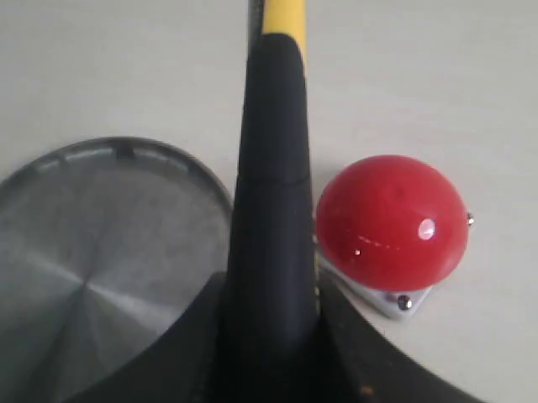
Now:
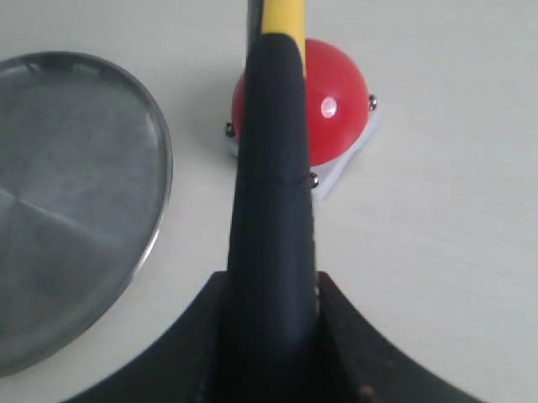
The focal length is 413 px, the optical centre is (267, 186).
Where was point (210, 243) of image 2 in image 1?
hidden
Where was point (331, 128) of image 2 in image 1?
[429, 250]
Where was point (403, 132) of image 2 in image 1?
[493, 242]
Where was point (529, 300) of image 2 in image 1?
out of view
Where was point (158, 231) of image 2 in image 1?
hidden
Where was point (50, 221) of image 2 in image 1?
[117, 311]
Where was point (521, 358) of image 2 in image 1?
out of view
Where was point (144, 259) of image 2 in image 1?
hidden
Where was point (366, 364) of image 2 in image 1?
on the gripper
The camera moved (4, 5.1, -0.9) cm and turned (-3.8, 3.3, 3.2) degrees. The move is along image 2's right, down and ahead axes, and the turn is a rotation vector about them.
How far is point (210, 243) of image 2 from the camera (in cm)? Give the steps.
Same point in image 1: hidden, so can't triangulate
Estimated depth ≈ 29.4 cm
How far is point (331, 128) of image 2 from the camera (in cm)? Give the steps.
Same point in image 1: (429, 250)
Lens distortion: small
With the camera's turn undone = (429, 250) rotated by (3.8, -3.3, -3.2) degrees = (404, 213)
Shift in y = 213 - 128 = 85 px
Pixels from centre = 213 - 186 = 27 px
Depth = (focal length × move down - pixels from centre × move ahead) / shift = (413 × 5.1 - 27 × (-0.9)) / 85 = (2106.3 - (-24.3)) / 85 = 2130.6 / 85 = 25.1 cm
